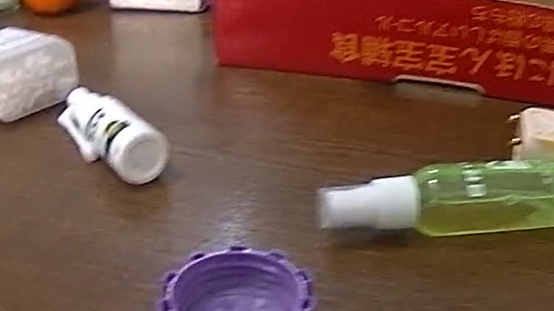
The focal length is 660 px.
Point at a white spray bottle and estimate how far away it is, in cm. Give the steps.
Location: (116, 137)
Edges: (97, 161), (132, 109)
Size in pixels = √((132 − 97)² + (161 − 109)²) = 63 px
Physical size ≈ 3.3 cm
Distance from the camera = focal length × physical size ÷ size in pixels = 660 × 3.3 ÷ 63 = 34.6 cm
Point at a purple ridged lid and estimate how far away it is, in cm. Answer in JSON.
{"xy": [237, 307], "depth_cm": 22.9}
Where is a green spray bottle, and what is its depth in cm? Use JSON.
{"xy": [465, 199], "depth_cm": 27.5}
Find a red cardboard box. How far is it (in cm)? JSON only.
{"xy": [443, 51], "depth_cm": 42.2}
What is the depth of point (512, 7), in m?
0.391
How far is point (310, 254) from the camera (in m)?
0.280
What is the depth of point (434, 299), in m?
0.256
